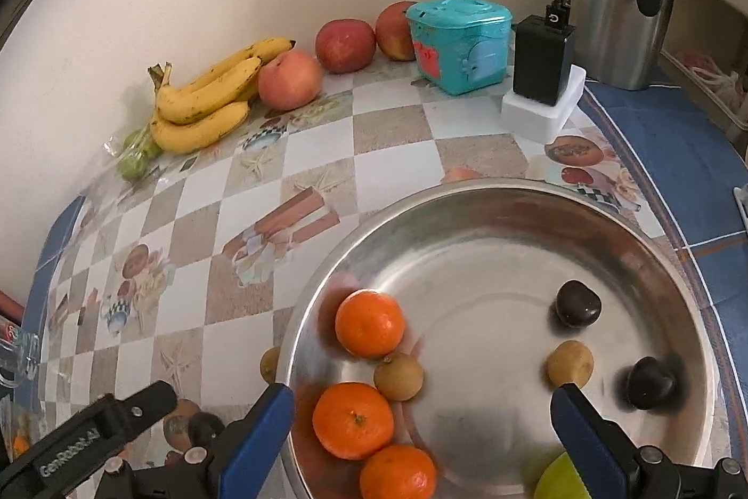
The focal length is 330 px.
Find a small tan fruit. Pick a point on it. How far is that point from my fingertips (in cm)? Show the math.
Where the fingertips would meet: at (423, 386), depth ≈ 12.9 cm
Small tan fruit: at (399, 377), depth ≈ 15.7 cm
Ahead = object depth − fingertip depth = 15.7 − 12.9 = 2.8 cm
Right of the fingertips ≈ -1.1 cm
Down from the fingertips ≈ 0.4 cm
Straight-line distance = √(ahead² + right² + down²) = √(2.8² + (-1.1)² + 0.4²) = 3.0 cm
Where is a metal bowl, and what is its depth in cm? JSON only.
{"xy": [476, 259], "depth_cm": 19.9}
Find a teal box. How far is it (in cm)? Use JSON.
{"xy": [462, 35], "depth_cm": 21.0}
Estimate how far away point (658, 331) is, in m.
0.156
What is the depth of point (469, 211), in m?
0.191
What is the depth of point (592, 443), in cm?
7.8
